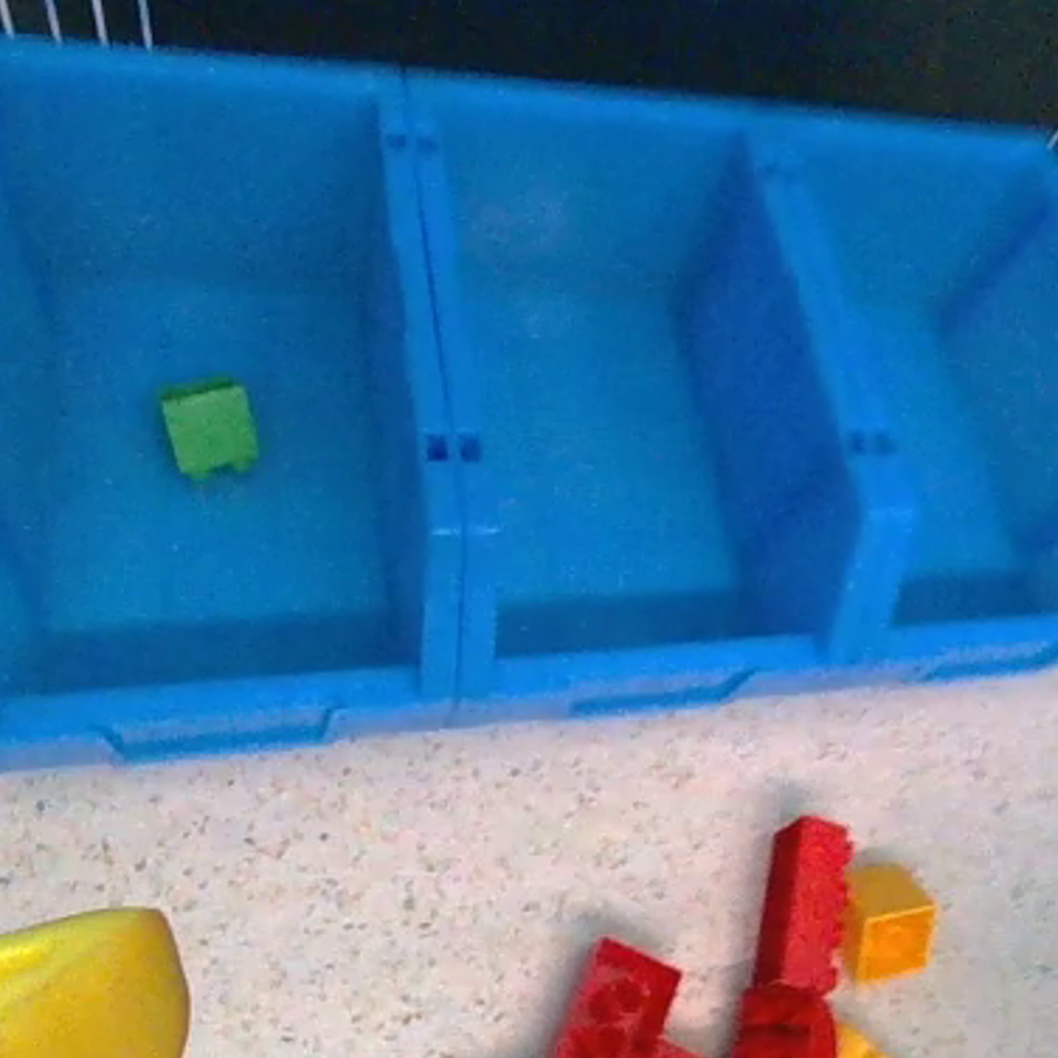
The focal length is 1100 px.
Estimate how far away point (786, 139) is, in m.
0.467
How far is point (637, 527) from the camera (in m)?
0.484
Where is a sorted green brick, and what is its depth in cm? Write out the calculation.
Pixel: (212, 423)
Edge pixels: (197, 380), (224, 475)
Size in pixels = √((224 - 197)² + (475 - 380)²) = 99 px
Real size ≈ 3.8 cm
Distance = focal length · real size / size in pixels = 1100 · 3.8 / 99 = 42.2 cm
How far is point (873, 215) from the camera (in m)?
0.524
